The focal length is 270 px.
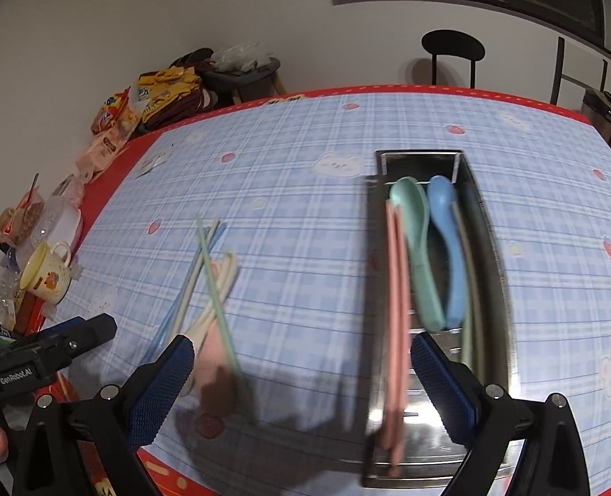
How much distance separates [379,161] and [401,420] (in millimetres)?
226

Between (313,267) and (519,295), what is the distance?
0.194m

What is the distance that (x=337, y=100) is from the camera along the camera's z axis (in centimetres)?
44.0

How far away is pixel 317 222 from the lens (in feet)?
0.912

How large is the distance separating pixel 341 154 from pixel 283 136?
0.115 meters

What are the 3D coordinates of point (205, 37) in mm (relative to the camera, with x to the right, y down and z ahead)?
(-478, -1032, 940)

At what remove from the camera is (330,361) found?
0.193m

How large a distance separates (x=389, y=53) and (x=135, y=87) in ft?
3.522

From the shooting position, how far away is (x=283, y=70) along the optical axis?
3.519 ft

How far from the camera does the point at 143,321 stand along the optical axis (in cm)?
25.9

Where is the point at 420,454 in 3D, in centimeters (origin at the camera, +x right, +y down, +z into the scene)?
(8.1, 14.2, 13.2)

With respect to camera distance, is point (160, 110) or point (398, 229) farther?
point (160, 110)

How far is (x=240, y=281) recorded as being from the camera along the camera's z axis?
258 mm

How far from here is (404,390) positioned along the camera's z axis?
0.511ft

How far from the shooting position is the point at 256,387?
19.3 cm

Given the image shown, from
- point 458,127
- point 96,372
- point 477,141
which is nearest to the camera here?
point 96,372

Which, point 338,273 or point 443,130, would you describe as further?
point 443,130

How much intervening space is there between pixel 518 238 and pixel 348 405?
0.726ft

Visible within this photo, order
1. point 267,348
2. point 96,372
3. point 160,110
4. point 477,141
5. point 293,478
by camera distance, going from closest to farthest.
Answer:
point 293,478 < point 267,348 < point 96,372 < point 477,141 < point 160,110

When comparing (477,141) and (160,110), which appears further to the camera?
(160,110)

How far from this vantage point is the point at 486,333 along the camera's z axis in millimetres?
161

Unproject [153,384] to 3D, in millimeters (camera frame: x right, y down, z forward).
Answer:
(-49, 43, 68)
